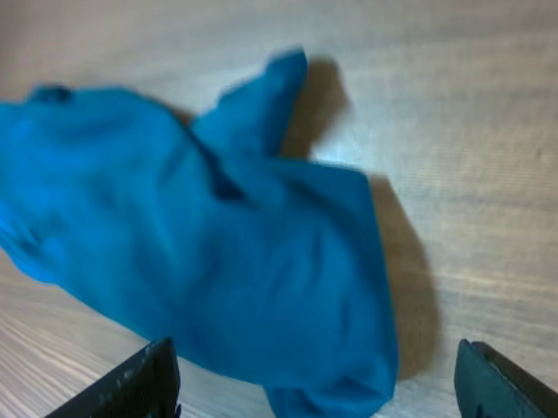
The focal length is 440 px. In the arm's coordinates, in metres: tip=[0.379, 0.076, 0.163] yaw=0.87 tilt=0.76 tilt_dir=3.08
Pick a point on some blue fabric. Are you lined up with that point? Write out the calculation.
Blue fabric: at (209, 238)
Where the gripper would land if it went straight down: (482, 305)
Error right in the image ≈ -0.161 m
Error up in the image ≈ 0.038 m
Image right, in the arm's axes = (cos(yaw), sin(yaw)) = (cos(0.87), sin(0.87)) = (0.645, 0.764)
Image up, in the arm's axes = (-sin(yaw), cos(yaw)) = (-0.764, 0.645)
Move = error right × image right + error up × image up = -0.161 × (0.645, 0.764) + 0.038 × (-0.764, 0.645) = (-0.133, -0.098) m
Target = tip + move = (0.379, 0.076) + (-0.133, -0.098) = (0.246, -0.022) m
Length of the move = √((-0.133)² + (-0.098)²) = 0.165 m
Lined up (within 0.02 m)? 0.165 ≥ 0.02, so no
